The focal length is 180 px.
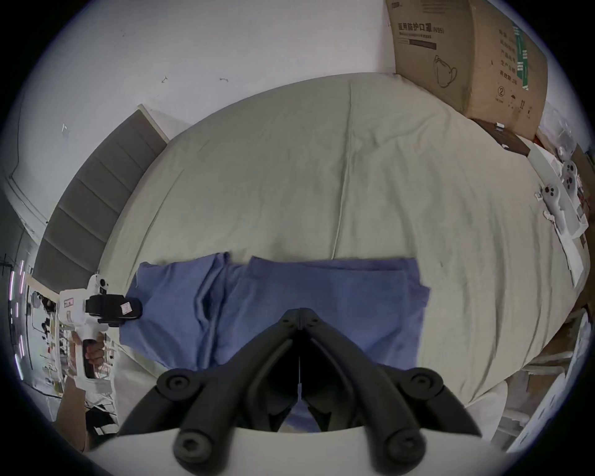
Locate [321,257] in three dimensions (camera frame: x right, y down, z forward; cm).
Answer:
(2.8, 2.3, 20.2)

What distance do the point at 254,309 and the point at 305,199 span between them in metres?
0.164

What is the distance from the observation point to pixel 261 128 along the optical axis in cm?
42.5

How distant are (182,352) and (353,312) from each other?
0.720 ft

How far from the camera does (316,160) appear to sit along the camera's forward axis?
288mm

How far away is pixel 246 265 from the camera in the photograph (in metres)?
0.219

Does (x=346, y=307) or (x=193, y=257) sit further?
(x=193, y=257)

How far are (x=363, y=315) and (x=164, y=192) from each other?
0.591 meters

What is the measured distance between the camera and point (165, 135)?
0.867 metres

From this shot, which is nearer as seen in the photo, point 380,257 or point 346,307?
point 346,307

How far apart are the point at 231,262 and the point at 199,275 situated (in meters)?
0.051

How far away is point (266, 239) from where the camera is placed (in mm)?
236

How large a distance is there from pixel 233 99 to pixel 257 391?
116.6 cm

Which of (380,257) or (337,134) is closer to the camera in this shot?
(380,257)

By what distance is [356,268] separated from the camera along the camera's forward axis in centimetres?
18.1

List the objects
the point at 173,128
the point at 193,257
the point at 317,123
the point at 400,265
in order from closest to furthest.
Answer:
the point at 400,265 < the point at 193,257 < the point at 317,123 < the point at 173,128

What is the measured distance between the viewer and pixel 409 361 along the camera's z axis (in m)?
0.119

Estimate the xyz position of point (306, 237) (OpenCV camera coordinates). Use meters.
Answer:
(0.011, -0.001, 0.220)

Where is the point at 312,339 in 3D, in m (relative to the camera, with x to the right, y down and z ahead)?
(0.007, 0.045, 0.070)

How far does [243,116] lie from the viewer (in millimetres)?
551

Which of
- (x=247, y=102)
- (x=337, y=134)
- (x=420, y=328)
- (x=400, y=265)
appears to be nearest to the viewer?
(x=420, y=328)

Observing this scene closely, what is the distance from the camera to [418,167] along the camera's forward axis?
22.5cm

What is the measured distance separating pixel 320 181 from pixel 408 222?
0.462 feet
